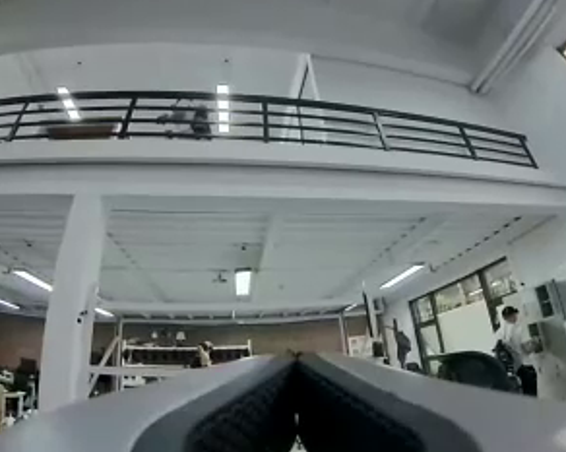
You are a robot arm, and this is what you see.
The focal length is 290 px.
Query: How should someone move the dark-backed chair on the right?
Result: Hold it firmly by the backrest and move it slowly, keeping clear of the person nearby.
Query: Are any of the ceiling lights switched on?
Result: Yes, several are lit.
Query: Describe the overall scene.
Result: This is an indoor workshop-like space with white walls, a white column and an upper level behind a dark railing. Below, there are lit ceiling lights, shelving at the back, and a person in a light top standing near windows on the right. The gripper's dark, ridged fingers fill the bottom centre of the view.
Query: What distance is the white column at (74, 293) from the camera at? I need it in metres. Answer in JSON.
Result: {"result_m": 1.71}
